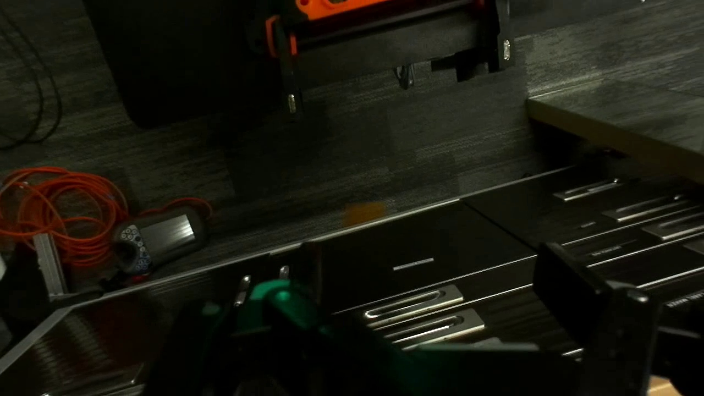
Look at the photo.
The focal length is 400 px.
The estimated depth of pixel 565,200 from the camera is 1.0 m.
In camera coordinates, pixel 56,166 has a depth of 1.3 m.
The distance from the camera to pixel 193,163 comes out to 1.3 m.
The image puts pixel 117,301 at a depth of 1.2 m.
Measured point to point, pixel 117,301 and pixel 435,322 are 0.9 m apart.
